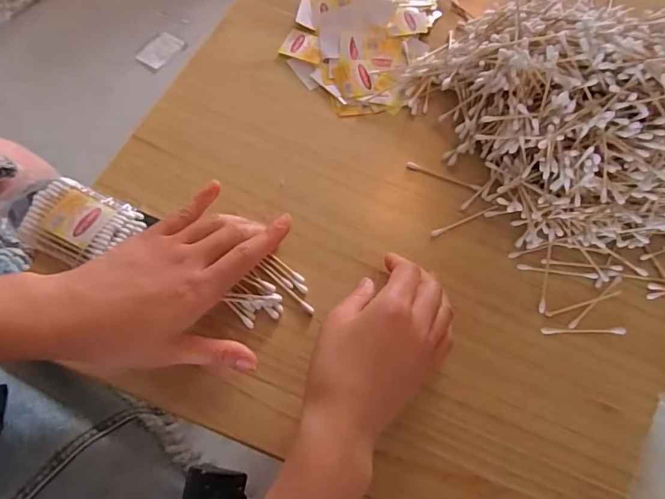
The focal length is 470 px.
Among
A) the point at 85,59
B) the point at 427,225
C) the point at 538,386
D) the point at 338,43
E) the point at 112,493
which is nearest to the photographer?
the point at 112,493

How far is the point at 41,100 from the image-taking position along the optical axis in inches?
43.45

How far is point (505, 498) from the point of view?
0.320m

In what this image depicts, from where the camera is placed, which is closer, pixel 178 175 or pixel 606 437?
pixel 606 437

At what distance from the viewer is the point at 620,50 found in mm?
356

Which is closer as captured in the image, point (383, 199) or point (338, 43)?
point (383, 199)

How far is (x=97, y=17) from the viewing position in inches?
44.96

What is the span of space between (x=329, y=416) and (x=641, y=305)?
282 mm

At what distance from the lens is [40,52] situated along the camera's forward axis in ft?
3.702

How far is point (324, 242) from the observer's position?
0.396 metres

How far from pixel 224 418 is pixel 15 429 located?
13.7 centimetres

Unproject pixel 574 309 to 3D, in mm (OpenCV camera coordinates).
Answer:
(197, 49, 370)

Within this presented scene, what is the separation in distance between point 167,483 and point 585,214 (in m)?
0.366

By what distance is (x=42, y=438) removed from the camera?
33.7 centimetres

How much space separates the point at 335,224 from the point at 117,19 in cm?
102.2

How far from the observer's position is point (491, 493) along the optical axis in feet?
1.054

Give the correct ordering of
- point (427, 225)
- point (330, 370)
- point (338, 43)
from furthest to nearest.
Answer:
point (338, 43) → point (427, 225) → point (330, 370)

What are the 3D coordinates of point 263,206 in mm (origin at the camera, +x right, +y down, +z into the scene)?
(-57, -36, 408)

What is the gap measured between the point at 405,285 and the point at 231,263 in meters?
0.120

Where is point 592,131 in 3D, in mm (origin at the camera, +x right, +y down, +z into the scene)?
(210, -95, 366)

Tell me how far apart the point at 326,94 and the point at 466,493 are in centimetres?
35.5

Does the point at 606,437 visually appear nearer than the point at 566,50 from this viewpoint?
Yes

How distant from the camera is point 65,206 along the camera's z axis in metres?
0.392
